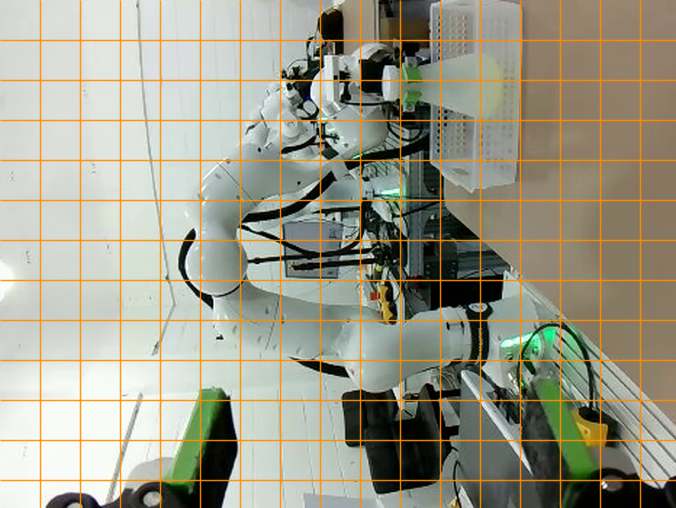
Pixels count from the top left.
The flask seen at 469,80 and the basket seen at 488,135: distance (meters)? 0.08 m
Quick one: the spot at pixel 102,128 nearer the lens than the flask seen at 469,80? No.
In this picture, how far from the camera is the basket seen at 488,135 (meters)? It's 0.72 m away.
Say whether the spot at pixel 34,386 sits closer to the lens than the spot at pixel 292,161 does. No.
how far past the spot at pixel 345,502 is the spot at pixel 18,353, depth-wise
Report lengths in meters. I'd say 2.73 m.
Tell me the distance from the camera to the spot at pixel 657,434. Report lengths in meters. Estimated at 0.62 m.
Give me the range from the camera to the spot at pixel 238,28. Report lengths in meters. About 4.30 m.
